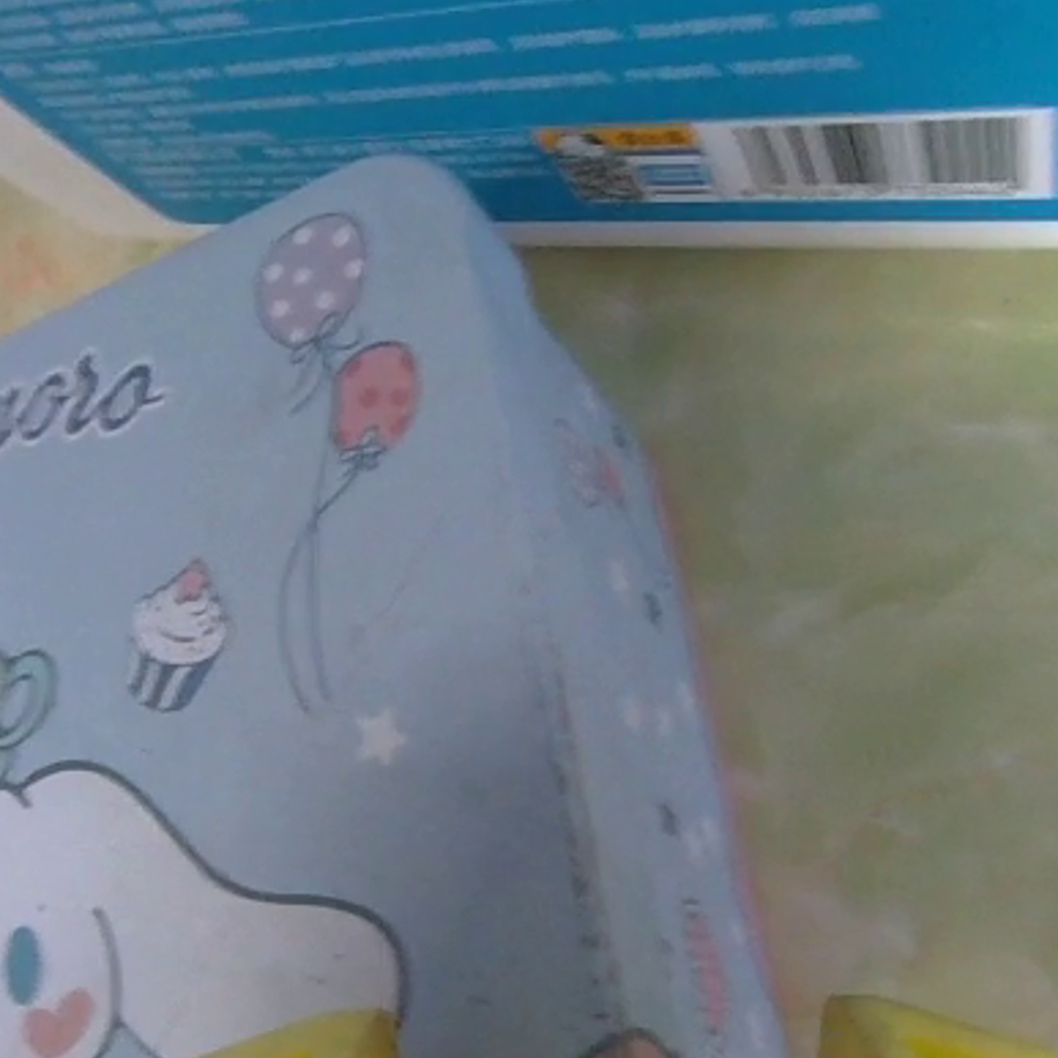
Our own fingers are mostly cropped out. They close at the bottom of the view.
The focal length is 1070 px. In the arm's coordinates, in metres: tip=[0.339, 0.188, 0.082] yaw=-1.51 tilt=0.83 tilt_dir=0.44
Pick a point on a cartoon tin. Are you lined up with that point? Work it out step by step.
Cartoon tin: at (118, 668)
Where the gripper would land if lowered vertically: (607, 1055)
Offset right in the image ≈ -0.059 m
Offset up in the image ≈ 0.042 m
Image right, in the arm's axes = (cos(yaw), sin(yaw)) = (cos(-1.51), sin(-1.51)) = (0.061, -0.998)
Image up, in the arm's axes = (-sin(yaw), cos(yaw)) = (0.998, 0.061)
Move = offset right * image right + offset up * image up = -0.059 * (0.061, -0.998) + 0.042 * (0.998, 0.061) = (0.038, 0.061) m
New position = tip + move = (0.339, 0.188) + (0.038, 0.061) = (0.377, 0.249) m
Distance to move = sqrt(0.038^2 + 0.061^2) = 0.072 m
Lined up (within 0.02 m)? 0.072 >= 0.02, so no
